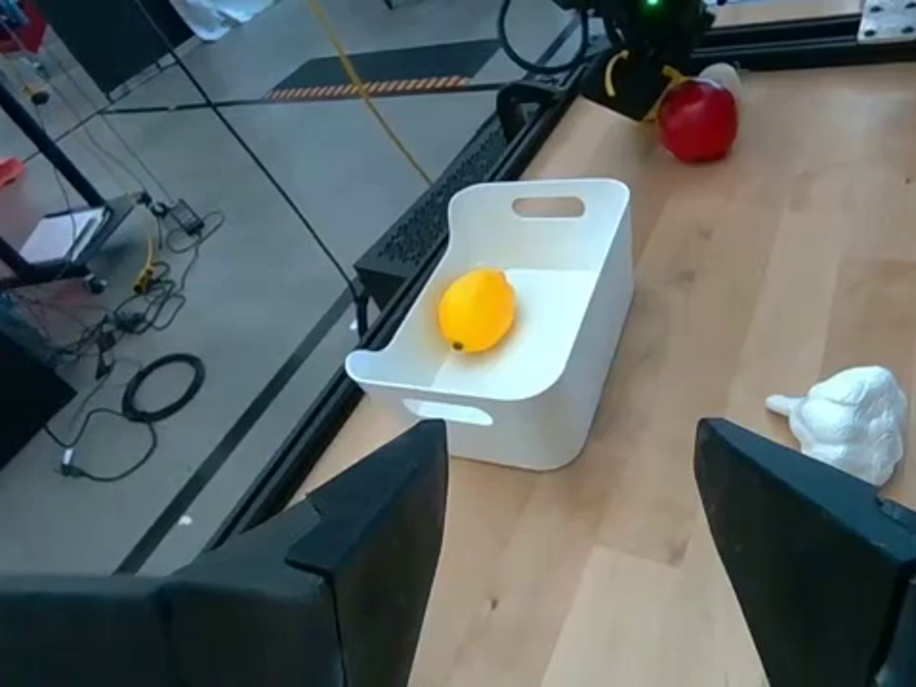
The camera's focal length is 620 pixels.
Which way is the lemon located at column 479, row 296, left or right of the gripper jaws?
Left, as far as I can tell.
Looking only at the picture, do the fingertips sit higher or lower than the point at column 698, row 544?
In the picture, the fingertips appear higher than the point at column 698, row 544.
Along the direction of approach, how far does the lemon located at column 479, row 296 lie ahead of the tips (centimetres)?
32.3 centimetres in the pointing direction.
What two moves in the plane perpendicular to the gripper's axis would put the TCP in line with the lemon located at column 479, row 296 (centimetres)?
Shift 3.7 centimetres left and 5.8 centimetres down.
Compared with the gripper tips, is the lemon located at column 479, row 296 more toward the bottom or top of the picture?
The lemon located at column 479, row 296 is nearer the top of the picture than the gripper tips.
